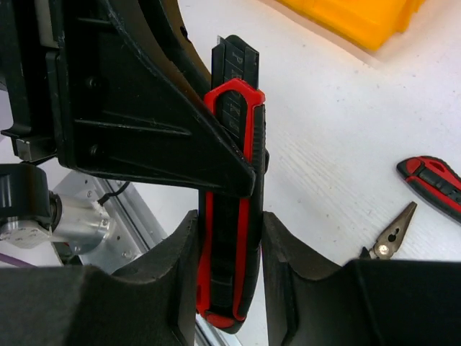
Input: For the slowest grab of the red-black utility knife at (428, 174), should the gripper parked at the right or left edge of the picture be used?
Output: left
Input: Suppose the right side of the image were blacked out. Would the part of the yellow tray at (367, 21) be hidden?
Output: yes
